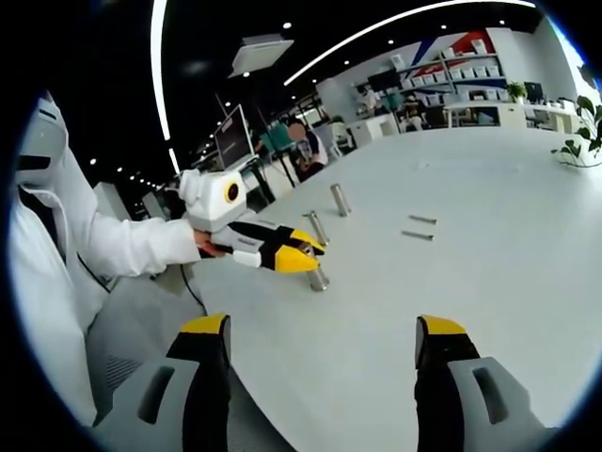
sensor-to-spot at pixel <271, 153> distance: 2.00 m
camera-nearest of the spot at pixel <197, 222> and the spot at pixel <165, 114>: The spot at pixel <197, 222>
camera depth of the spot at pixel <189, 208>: 0.22 m
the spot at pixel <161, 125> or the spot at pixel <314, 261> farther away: The spot at pixel <161, 125>
